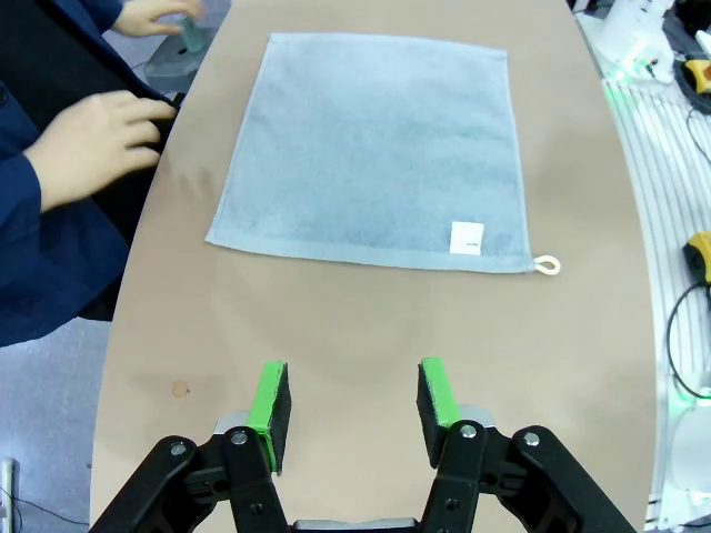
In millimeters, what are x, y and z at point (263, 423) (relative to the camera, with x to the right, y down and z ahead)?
(-26, 43, 109)

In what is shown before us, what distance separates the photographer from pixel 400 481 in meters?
0.327

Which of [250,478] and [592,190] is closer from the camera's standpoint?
[250,478]

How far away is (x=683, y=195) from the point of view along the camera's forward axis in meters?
0.563

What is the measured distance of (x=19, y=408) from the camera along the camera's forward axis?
1210 mm

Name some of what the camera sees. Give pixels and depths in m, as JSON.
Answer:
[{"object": "grey-blue towel", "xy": [373, 150], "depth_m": 0.441}, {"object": "tan table", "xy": [332, 322], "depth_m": 0.379}]

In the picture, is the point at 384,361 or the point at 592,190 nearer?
the point at 384,361

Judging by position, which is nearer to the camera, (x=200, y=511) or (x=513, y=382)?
(x=200, y=511)

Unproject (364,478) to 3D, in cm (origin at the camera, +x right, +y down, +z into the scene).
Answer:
(1.0, 18.2, 32.9)

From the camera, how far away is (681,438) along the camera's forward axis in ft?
1.330

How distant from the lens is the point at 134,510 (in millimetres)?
70

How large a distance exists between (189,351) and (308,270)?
146 mm

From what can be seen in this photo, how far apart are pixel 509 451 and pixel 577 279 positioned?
0.344m

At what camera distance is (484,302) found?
0.378 metres

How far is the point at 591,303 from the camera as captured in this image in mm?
371

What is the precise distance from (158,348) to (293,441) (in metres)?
0.169

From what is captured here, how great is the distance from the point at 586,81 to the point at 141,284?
64.8cm

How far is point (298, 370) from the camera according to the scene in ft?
1.198
